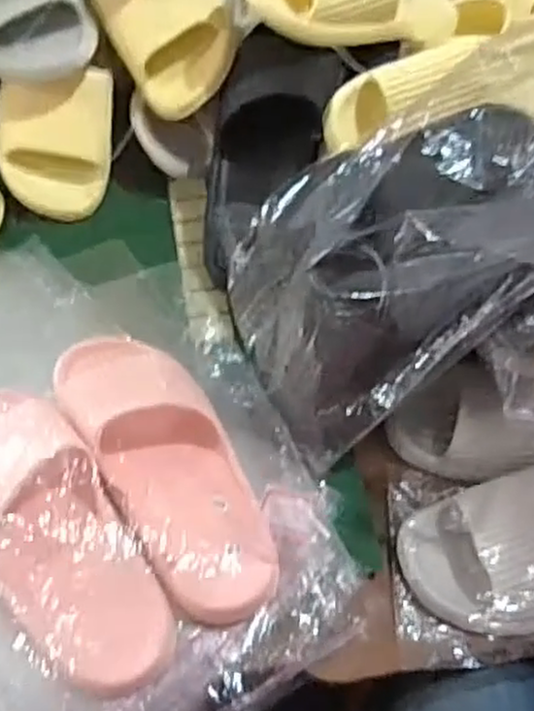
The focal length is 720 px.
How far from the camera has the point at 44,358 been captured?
2.028 feet

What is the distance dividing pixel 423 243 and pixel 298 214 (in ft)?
0.431

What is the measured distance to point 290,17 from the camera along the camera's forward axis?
2.120 ft

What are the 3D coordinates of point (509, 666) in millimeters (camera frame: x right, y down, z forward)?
(193, 247, 533)

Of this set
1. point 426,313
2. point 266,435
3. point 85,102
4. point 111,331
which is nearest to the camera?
point 426,313

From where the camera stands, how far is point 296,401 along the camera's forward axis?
54.4cm

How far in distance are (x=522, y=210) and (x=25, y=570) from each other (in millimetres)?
397

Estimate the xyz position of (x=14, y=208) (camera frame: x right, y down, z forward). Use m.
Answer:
(-0.242, -0.135, 0.737)

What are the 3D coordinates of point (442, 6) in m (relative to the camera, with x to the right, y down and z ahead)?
(0.172, -0.332, 0.758)

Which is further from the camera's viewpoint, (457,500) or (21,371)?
(21,371)

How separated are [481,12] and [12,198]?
493 mm

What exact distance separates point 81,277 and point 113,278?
0.028 metres

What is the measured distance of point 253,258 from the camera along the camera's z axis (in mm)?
631

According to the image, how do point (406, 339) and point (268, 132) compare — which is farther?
point (268, 132)

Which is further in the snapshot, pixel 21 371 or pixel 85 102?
pixel 85 102

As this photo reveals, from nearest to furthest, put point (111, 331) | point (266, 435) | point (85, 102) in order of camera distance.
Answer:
point (266, 435) → point (111, 331) → point (85, 102)

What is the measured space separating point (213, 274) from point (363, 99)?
0.637 feet

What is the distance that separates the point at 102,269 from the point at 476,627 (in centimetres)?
44.8

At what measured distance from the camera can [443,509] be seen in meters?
0.544

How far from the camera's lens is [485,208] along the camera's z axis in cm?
50.0

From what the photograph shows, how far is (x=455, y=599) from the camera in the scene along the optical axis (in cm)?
52.4

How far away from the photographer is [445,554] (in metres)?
0.537

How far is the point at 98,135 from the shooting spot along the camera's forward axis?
2.406ft
